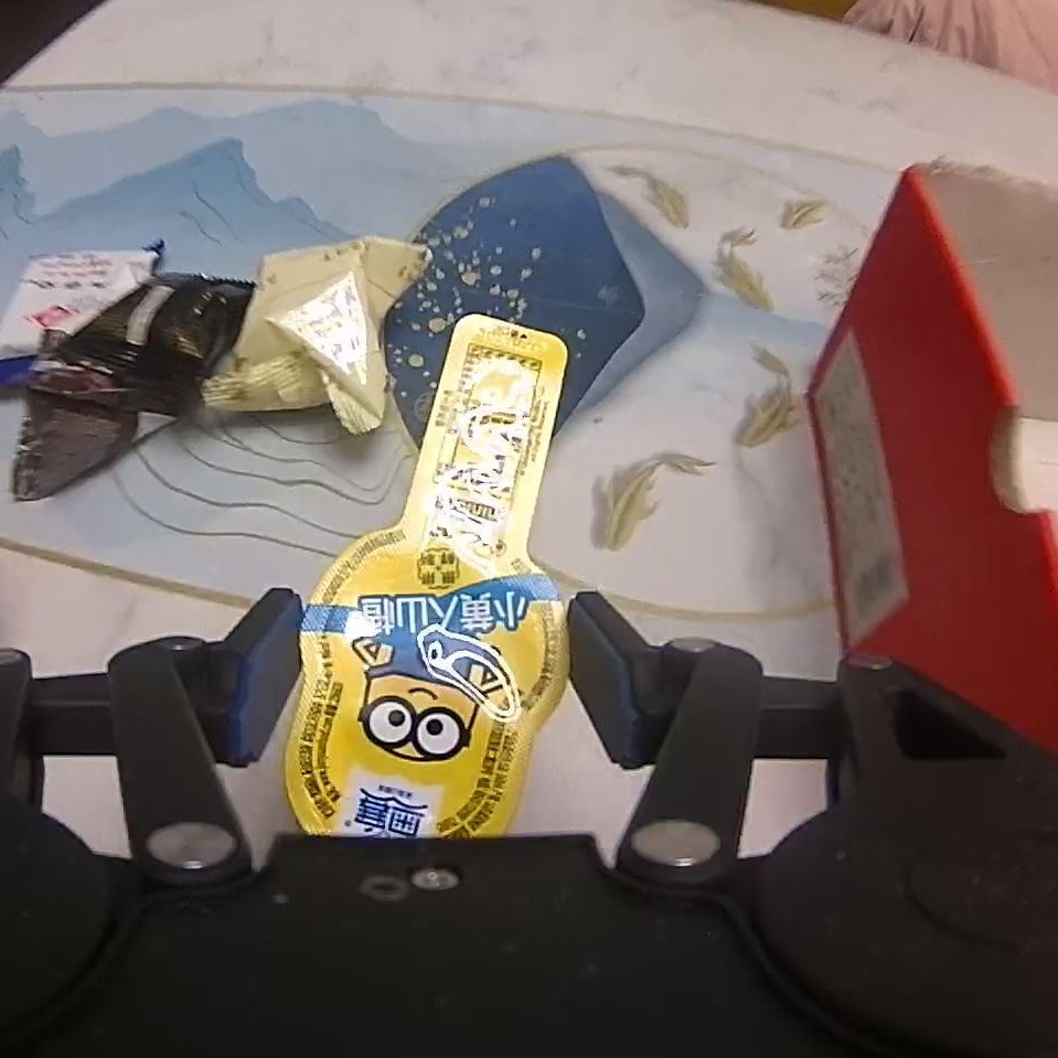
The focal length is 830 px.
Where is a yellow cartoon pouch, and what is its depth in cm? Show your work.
Pixel: (442, 581)
Edge pixels: (331, 566), (558, 592)
Span in pixels = √((558 − 331)² + (592 − 566)²) = 228 px
Physical span ≈ 4.2 cm
Depth = focal length × physical span / span in pixels = 830 × 4.2 / 228 = 15.3 cm
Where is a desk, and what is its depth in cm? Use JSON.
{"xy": [343, 31], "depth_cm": 46.7}
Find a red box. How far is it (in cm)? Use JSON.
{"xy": [941, 461], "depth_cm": 18.6}
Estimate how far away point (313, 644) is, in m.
0.141
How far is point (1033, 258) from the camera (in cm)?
22.7
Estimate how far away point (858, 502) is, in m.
0.237
